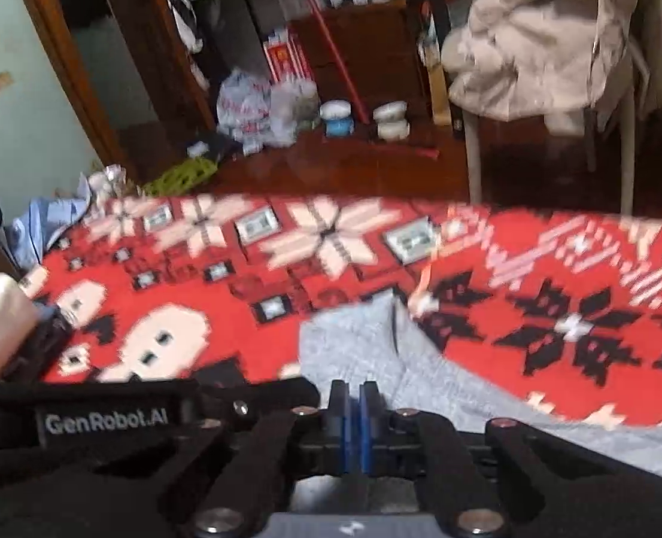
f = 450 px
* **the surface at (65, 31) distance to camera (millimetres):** 1308
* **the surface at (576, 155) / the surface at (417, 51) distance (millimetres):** 655
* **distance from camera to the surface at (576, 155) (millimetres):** 1193
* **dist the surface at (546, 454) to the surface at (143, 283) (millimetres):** 321
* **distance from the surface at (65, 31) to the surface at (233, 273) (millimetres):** 1676
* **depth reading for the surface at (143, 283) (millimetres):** 331
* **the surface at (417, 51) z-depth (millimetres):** 1416
